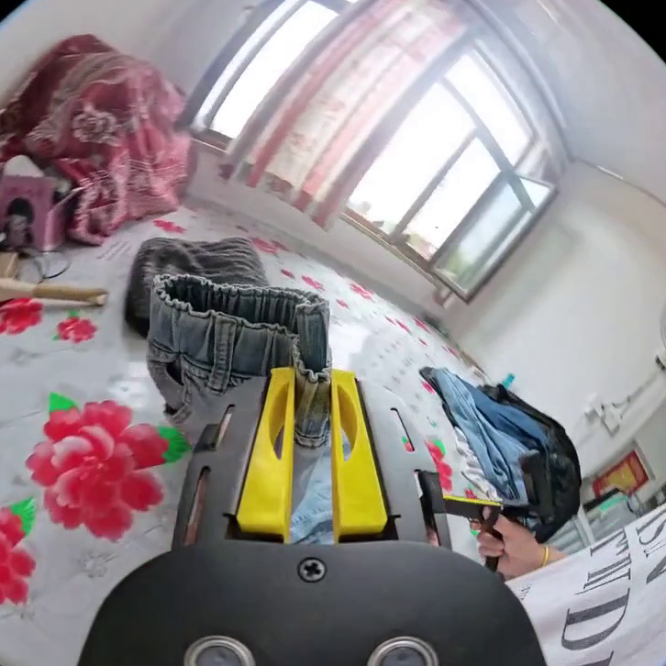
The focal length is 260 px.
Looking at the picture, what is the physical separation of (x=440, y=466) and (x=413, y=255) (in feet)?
7.263

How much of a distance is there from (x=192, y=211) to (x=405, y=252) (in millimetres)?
1869

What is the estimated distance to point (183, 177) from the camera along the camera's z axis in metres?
1.250

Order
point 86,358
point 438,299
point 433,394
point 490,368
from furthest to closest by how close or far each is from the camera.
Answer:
point 438,299 → point 490,368 → point 433,394 → point 86,358

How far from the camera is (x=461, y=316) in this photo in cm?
262.4

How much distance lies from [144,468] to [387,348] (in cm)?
111.3

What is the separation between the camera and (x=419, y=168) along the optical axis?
2.047 metres

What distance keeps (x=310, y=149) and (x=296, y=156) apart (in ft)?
0.338

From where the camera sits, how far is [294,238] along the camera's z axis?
186.2cm

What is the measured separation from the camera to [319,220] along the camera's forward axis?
177.3cm

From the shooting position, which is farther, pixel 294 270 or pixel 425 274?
pixel 425 274

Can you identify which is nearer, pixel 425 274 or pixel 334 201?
pixel 334 201

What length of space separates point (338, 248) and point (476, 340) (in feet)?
5.418

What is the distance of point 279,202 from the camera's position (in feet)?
5.426

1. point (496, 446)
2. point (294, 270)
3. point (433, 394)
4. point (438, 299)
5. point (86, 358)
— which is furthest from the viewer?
point (438, 299)

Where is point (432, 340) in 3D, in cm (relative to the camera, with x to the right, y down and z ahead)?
(81.6, 4.7, 204.0)

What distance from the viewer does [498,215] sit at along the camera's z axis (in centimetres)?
238.5

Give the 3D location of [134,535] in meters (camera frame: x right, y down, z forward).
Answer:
(-0.239, 0.234, 0.185)

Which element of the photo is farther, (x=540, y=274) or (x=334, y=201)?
(x=540, y=274)

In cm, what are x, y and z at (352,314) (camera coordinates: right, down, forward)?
(10.3, -10.0, 134.6)

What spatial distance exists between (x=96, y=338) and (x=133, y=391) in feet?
0.486

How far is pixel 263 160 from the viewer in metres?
1.429

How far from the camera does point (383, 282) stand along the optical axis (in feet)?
7.589
